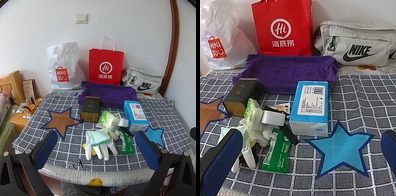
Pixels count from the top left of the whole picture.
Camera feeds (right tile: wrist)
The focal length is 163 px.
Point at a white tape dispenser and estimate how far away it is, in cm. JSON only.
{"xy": [273, 118], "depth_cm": 36.0}
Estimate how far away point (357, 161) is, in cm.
32.1
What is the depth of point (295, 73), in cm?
62.7
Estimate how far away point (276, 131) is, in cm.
39.5
